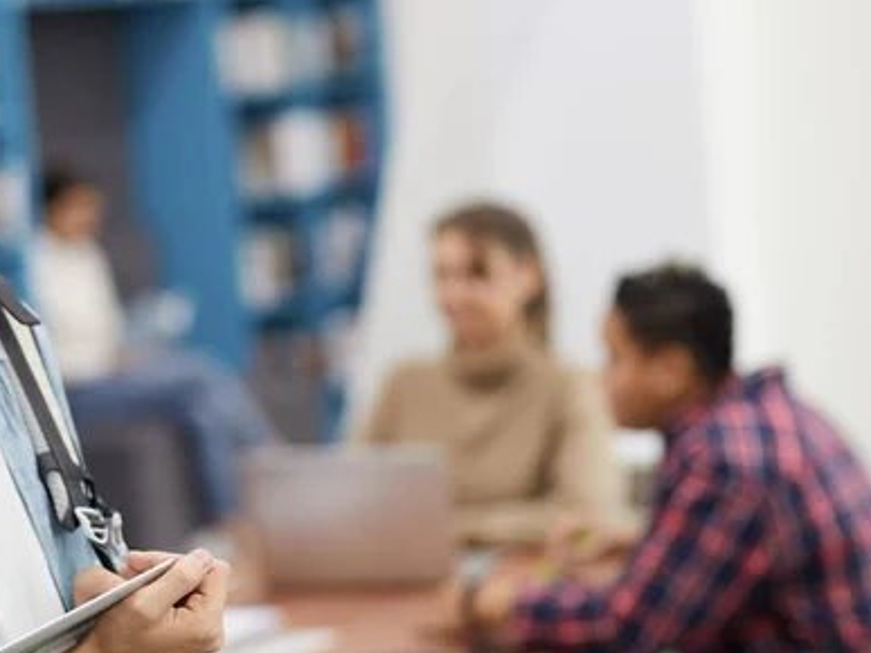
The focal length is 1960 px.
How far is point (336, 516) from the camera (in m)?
3.586
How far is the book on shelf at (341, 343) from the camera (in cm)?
935.2
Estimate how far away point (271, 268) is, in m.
9.258
